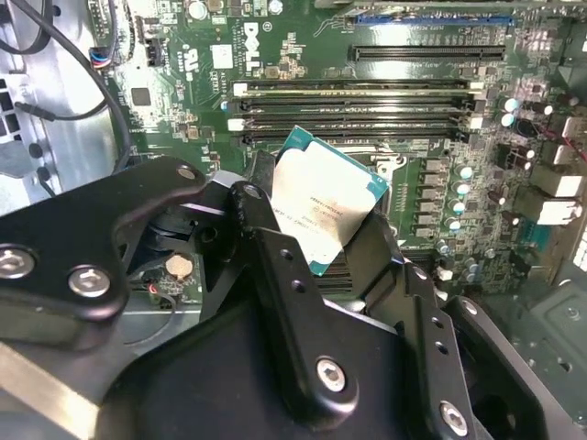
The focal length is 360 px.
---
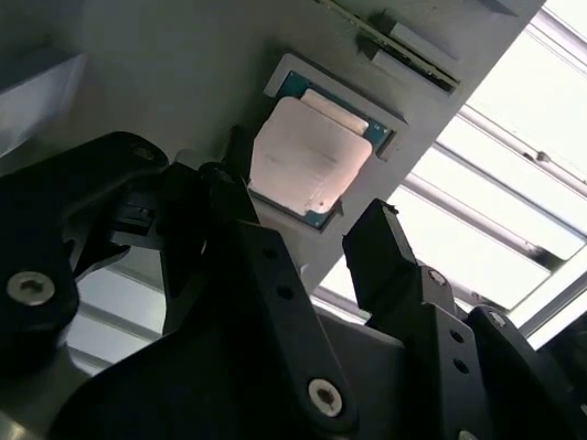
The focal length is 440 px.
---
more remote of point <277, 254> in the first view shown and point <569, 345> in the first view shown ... Point <569, 345> in the first view shown
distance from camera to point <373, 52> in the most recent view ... 0.15 m
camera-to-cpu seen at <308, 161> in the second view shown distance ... 0.18 m
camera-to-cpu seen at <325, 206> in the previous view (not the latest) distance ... 0.15 m
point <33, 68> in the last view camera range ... 0.14 m
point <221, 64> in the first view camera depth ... 0.22 m
